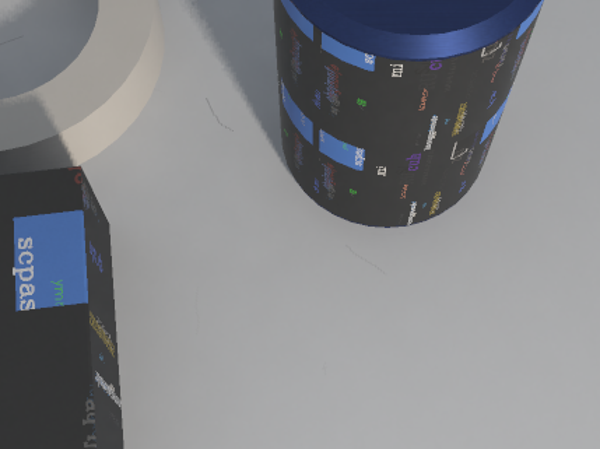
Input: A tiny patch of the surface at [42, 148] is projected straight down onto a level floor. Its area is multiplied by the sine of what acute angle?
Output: approximately 1°
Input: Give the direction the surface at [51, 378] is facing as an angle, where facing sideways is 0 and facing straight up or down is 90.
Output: approximately 90°
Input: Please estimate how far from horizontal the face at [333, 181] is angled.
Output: approximately 90°
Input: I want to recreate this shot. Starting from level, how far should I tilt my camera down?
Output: approximately 66°
